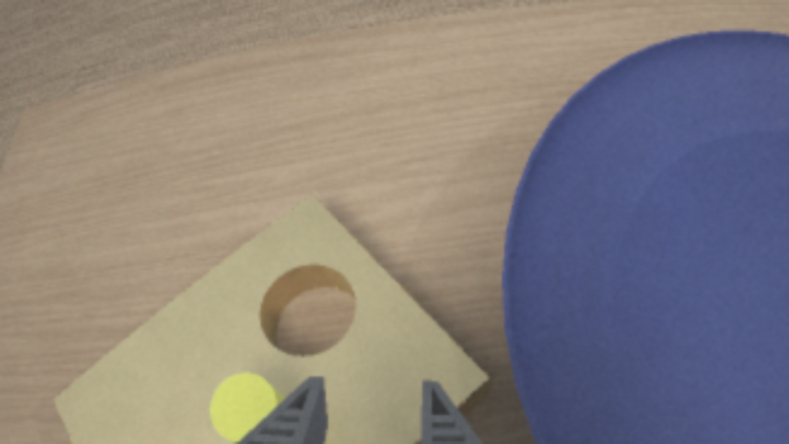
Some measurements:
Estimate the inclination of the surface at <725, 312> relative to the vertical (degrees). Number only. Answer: 90
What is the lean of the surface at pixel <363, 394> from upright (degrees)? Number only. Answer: 90
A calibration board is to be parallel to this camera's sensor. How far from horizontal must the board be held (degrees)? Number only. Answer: 34
